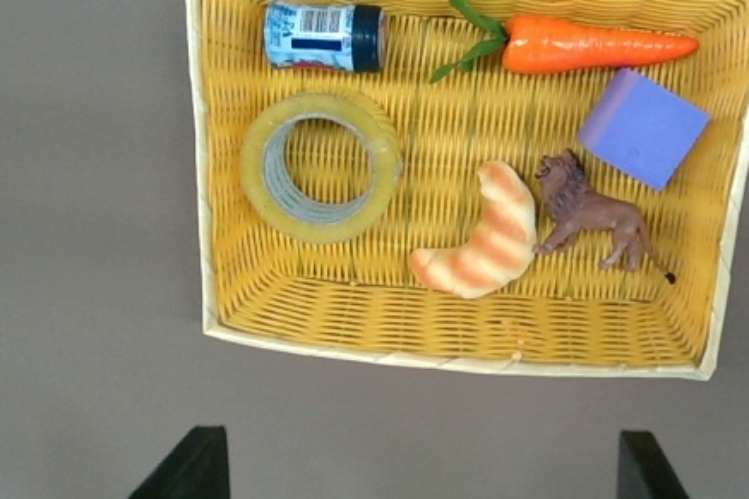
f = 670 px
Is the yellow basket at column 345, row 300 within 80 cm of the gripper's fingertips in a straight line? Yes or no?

yes

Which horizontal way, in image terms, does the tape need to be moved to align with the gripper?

right

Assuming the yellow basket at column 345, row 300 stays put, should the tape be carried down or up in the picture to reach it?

down

